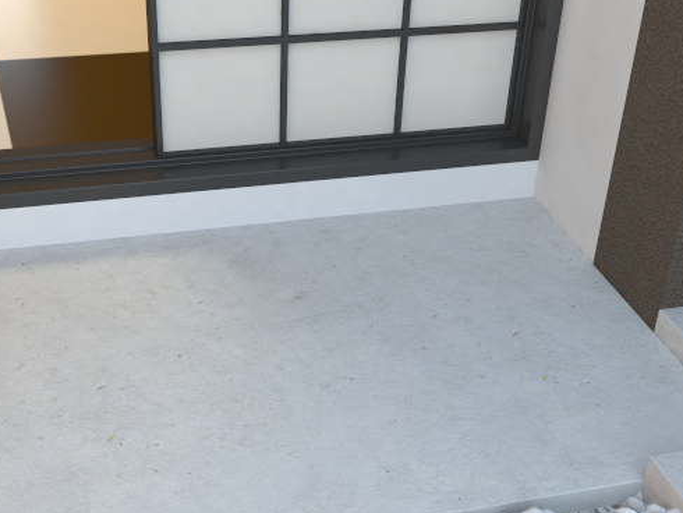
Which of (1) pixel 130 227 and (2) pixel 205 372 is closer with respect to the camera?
(2) pixel 205 372

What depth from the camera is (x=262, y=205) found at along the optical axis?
122 inches

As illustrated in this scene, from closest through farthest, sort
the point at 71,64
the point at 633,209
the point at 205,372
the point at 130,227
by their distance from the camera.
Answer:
the point at 205,372 → the point at 633,209 → the point at 130,227 → the point at 71,64

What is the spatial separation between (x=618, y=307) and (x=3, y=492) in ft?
4.75

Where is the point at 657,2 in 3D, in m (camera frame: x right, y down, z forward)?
(0.66, -0.52, 2.68)

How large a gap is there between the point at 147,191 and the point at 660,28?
1.21m

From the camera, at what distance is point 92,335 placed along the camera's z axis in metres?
2.65

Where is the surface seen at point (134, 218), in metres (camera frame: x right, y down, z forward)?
(-0.50, -0.09, 3.02)

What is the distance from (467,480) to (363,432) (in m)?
0.24

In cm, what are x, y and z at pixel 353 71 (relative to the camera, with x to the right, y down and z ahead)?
(3, -44, 313)

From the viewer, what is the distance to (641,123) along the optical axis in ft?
9.08

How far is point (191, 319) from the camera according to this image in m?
2.73

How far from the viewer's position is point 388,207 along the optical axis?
10.5 feet

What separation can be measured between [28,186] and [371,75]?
874 millimetres

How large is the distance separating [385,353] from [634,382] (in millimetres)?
532

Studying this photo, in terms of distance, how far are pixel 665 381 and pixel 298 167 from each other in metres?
1.04

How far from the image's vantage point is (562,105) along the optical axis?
10.3 ft

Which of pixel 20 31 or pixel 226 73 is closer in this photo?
pixel 226 73

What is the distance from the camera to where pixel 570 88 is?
3.08 m

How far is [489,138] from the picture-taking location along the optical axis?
3294mm

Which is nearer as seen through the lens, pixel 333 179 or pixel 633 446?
pixel 633 446

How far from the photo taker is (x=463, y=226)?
3166 mm

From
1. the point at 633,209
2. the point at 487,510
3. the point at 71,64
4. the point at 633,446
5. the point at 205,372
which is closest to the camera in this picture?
the point at 487,510
